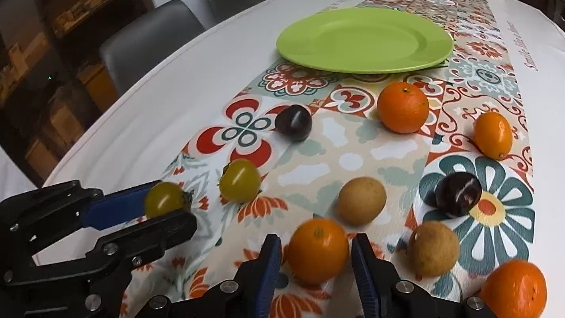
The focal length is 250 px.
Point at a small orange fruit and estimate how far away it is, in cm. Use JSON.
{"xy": [317, 247], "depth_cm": 10.1}
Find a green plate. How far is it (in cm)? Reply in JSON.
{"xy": [355, 40], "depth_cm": 27.8}
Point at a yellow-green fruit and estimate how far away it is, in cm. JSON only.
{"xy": [435, 247], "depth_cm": 10.1}
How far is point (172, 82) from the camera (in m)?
0.313
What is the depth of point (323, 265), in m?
0.102
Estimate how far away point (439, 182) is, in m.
0.135
